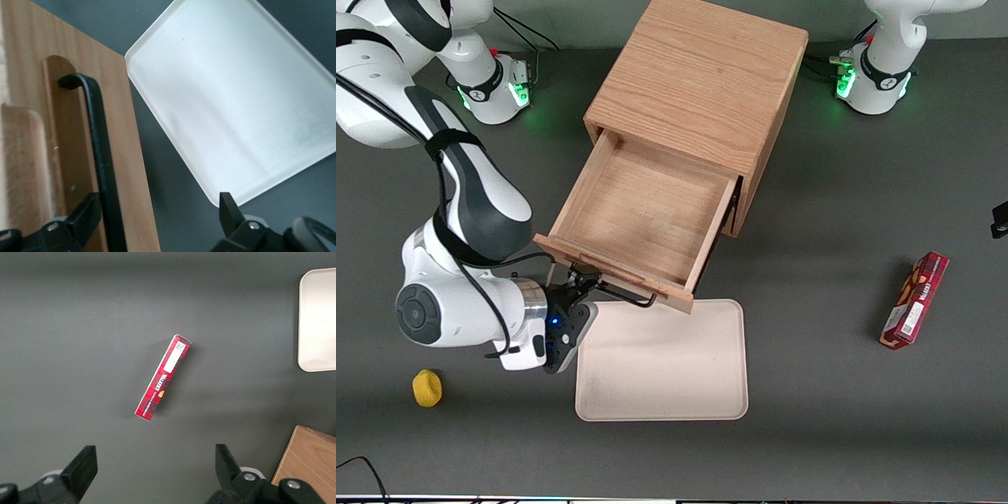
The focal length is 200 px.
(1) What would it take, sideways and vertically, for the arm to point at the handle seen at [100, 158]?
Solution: left 4.0 centimetres and up 3.1 centimetres
